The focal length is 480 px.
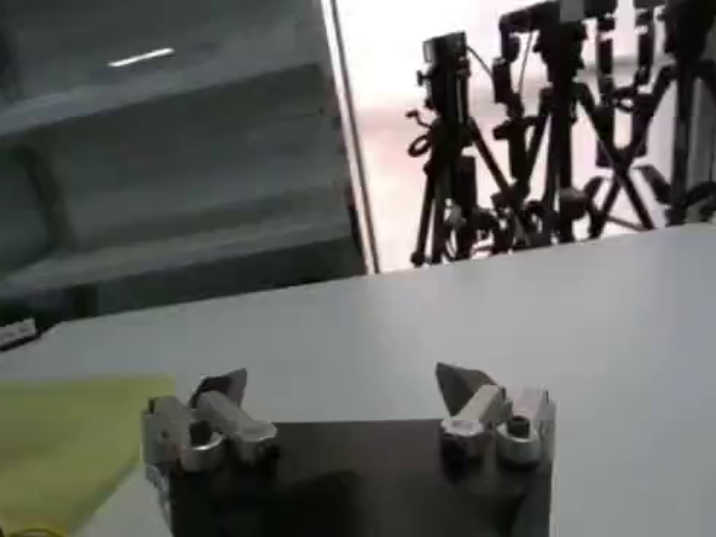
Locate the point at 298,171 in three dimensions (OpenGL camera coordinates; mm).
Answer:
(-173, 276, -1379)

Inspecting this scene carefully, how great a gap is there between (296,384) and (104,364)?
0.236 metres

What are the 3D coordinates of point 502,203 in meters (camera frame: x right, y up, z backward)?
(0.337, 0.151, -1.155)

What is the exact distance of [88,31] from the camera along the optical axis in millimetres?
1296

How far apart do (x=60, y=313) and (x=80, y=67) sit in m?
0.709

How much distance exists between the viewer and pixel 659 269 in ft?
1.572

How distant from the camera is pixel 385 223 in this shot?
4.855 feet

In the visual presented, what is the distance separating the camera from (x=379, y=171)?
1.410 m

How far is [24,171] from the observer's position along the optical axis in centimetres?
131.6

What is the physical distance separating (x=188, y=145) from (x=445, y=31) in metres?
0.802

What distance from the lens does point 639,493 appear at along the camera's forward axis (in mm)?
254

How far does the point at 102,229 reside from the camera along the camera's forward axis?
1.439 m

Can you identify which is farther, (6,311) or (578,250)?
(6,311)

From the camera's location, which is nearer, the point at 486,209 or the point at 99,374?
the point at 99,374

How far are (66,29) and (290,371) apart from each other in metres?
1.374

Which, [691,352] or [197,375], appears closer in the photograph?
[691,352]

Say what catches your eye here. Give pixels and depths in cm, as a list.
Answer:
- shirt [21, 444]: 38.2 cm

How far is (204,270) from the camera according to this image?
1.453 metres
